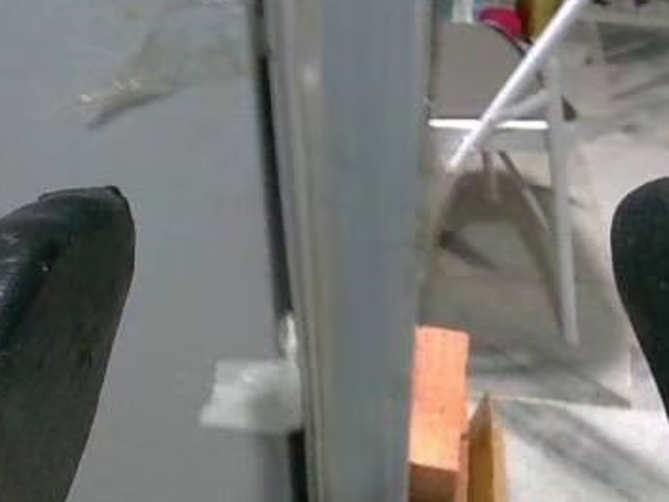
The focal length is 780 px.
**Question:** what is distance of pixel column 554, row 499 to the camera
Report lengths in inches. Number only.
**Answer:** 39.7

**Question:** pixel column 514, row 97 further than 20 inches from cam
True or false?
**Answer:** true

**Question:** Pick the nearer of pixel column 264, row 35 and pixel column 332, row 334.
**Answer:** pixel column 264, row 35

